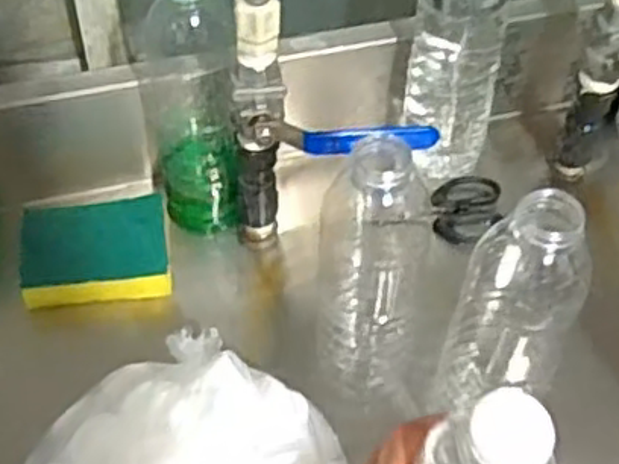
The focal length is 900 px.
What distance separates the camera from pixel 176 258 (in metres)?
0.657

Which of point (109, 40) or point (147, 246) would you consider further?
point (109, 40)

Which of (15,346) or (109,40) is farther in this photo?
(109,40)

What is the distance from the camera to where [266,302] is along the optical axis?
63.6cm

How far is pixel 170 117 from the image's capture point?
636mm

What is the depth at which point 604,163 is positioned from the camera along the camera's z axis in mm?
745

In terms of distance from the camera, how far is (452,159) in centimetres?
69.3

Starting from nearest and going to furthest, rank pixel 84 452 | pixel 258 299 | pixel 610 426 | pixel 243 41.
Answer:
pixel 84 452, pixel 243 41, pixel 610 426, pixel 258 299

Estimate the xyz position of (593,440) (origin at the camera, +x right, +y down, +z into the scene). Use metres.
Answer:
(0.178, 0.130, 0.574)

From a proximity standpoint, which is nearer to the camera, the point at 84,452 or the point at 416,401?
the point at 84,452

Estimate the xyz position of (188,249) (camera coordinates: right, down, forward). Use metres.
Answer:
(-0.089, 0.013, 0.663)

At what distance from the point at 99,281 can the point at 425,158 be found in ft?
0.846

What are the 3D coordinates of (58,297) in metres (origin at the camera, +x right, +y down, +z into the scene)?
(-0.171, 0.045, 0.609)

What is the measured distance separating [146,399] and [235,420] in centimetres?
4.9

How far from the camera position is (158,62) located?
22.09 inches

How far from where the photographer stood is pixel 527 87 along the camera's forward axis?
0.727 metres

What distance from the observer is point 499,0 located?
0.585 m

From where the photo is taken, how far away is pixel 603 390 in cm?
59.0

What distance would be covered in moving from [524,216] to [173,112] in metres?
0.296

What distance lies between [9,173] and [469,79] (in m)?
0.364

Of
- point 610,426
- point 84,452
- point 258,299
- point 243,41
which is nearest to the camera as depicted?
point 84,452

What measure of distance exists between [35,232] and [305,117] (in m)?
0.231

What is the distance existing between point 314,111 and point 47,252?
23.8 centimetres
